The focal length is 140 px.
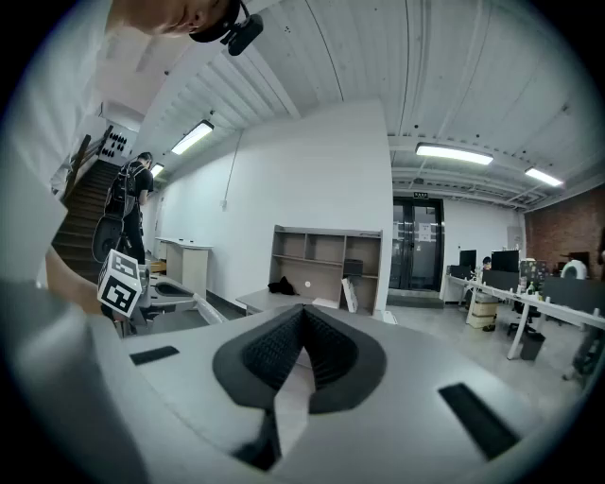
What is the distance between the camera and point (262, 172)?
5.657 feet

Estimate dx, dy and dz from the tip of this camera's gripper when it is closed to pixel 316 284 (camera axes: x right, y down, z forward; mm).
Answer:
(101, 371, 1161)

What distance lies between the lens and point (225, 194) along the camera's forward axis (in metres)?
1.992

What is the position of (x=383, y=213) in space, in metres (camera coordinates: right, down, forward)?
(0.647, -0.201, 1.114)

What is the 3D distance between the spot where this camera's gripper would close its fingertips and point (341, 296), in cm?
107.3

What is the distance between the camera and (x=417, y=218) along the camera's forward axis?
134.89 inches

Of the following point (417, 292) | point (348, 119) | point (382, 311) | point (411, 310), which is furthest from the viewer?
point (417, 292)

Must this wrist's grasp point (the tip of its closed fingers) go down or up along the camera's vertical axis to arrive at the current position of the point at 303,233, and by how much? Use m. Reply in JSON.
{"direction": "up", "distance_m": 0.089}

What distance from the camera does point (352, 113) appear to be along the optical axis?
1.323 metres

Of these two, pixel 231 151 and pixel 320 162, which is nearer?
pixel 320 162

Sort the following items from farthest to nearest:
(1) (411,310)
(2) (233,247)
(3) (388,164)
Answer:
1. (1) (411,310)
2. (2) (233,247)
3. (3) (388,164)

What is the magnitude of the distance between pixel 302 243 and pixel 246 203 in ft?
3.205

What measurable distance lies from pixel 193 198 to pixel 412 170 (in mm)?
4473

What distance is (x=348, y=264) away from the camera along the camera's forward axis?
97.4cm

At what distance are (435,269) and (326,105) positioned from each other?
14.649 feet

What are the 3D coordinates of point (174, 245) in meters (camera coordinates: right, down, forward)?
(-1.841, 0.115, 1.609)

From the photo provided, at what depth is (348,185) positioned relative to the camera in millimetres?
1257

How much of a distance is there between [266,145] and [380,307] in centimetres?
232.1

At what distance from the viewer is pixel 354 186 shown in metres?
1.234

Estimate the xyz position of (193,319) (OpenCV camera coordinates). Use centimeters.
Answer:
(-126.5, 93.3, 124.7)

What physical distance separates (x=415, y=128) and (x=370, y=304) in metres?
2.498

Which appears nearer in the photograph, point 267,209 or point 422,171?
point 267,209

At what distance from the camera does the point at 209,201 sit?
215.5 centimetres

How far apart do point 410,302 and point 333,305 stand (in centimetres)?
339.8

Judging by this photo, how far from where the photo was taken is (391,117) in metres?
1.499

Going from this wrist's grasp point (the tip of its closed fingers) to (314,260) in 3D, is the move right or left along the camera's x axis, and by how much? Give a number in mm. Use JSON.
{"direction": "right", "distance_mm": 77}
